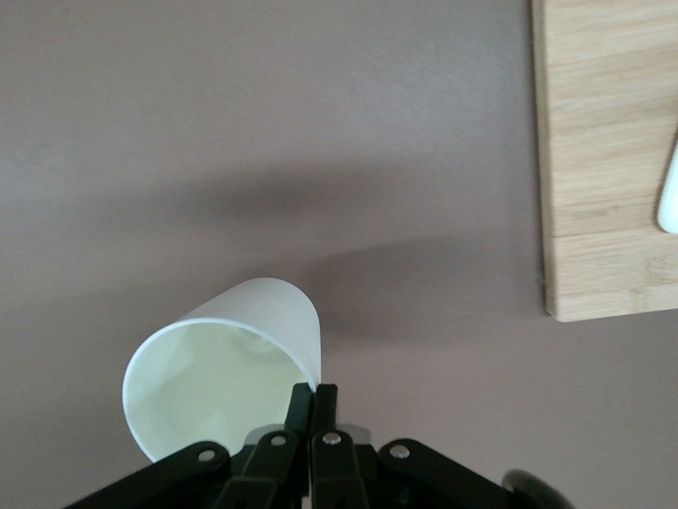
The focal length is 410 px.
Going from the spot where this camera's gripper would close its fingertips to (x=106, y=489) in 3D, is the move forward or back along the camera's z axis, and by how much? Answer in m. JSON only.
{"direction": "back", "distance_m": 0.067}

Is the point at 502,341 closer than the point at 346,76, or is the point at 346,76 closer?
the point at 346,76

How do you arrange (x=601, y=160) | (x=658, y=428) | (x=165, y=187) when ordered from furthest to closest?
1. (x=658, y=428)
2. (x=165, y=187)
3. (x=601, y=160)

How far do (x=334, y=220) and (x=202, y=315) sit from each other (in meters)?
0.120

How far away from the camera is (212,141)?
0.245 m

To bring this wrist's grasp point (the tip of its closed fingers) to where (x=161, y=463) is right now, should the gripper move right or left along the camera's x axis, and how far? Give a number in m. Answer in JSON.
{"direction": "left", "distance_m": 0.036}

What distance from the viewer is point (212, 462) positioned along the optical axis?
0.347 ft

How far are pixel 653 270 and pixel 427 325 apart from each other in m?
0.135

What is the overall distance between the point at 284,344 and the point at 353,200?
0.122 m

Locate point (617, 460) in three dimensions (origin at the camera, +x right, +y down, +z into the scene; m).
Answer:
(0.196, 0.145, 0.288)

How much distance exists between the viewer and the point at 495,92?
231mm

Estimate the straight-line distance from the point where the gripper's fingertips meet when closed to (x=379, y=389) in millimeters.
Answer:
128

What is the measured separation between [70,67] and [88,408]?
232 millimetres

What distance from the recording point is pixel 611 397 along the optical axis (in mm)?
276

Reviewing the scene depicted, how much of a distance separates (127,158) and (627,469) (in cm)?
39.8

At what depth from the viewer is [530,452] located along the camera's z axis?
0.289 meters

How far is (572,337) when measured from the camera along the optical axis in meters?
0.266

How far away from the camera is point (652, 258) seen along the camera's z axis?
9.28 inches

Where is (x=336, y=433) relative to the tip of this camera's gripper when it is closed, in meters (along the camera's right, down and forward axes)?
(0.009, -0.008, -0.044)

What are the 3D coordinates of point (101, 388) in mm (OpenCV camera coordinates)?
(-173, 95, 293)

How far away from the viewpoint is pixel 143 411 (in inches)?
6.38

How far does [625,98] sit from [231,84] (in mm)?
216

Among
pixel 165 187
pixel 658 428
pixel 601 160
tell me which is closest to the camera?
pixel 601 160

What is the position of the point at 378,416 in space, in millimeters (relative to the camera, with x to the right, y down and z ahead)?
(26, 112, 287)

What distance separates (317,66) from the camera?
23.2cm

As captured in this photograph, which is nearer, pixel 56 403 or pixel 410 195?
pixel 410 195

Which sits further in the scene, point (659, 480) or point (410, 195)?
point (659, 480)
